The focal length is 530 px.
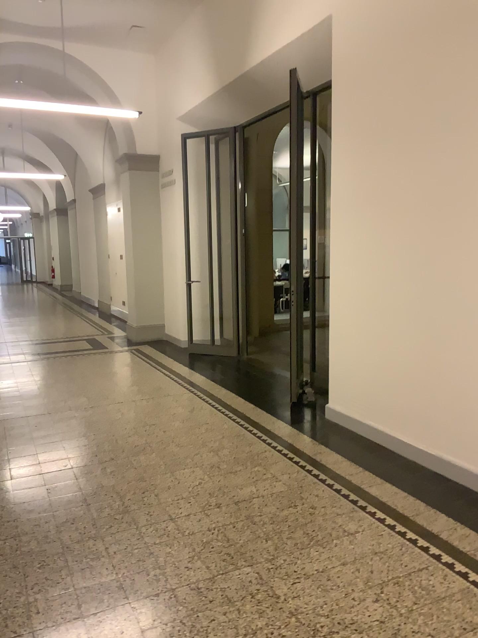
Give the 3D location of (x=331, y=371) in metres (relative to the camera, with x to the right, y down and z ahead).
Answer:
(0.82, 0.52, 4.64)

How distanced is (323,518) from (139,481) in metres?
1.23

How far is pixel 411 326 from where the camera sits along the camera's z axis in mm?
3758

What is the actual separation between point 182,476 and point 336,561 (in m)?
1.30

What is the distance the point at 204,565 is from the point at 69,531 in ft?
2.67

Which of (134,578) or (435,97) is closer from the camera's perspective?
(134,578)

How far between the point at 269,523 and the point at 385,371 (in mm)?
1625

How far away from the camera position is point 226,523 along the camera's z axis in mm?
2936

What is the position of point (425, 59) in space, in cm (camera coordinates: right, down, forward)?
(122, -164, 344)

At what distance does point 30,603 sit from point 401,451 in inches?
103

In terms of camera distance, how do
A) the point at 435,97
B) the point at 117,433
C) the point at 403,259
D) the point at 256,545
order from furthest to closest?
the point at 117,433 > the point at 403,259 > the point at 435,97 > the point at 256,545

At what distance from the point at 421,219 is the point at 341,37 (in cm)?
172

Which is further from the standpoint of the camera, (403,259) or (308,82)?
(308,82)

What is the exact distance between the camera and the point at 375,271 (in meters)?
4.05

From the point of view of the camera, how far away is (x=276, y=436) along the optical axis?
14.1 ft

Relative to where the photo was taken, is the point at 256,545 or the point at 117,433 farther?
the point at 117,433

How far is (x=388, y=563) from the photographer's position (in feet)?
8.35

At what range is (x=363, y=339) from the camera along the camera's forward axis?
13.9 ft

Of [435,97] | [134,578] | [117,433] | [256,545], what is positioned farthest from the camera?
[117,433]

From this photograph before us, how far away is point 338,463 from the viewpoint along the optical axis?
3717 millimetres

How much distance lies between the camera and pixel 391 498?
126 inches

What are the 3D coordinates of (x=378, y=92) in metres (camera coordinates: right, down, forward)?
(1.03, -1.61, 3.87)

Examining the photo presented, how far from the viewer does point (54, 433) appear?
4332 mm
